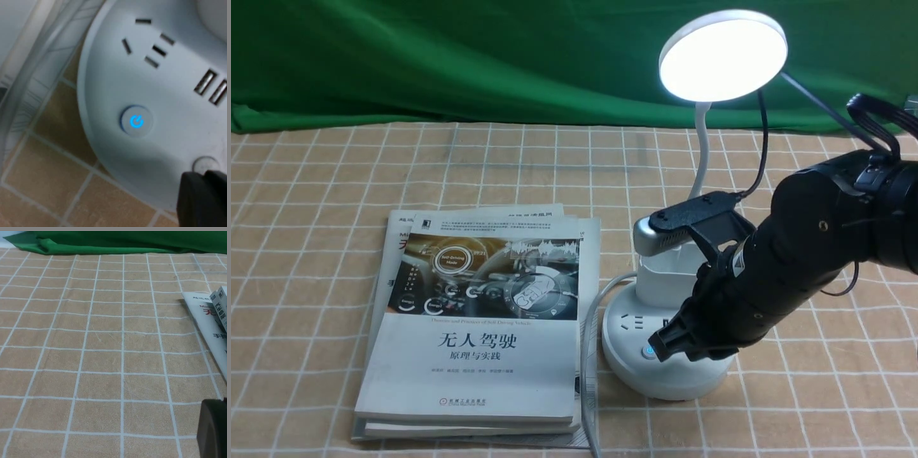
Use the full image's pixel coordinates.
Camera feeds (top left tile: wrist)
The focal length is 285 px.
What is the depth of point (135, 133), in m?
0.143
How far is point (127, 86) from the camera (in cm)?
14.2
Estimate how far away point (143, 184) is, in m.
0.150
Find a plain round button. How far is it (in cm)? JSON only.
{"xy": [205, 164], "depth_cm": 14.2}
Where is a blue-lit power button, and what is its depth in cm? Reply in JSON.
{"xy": [136, 121], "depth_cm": 14.2}
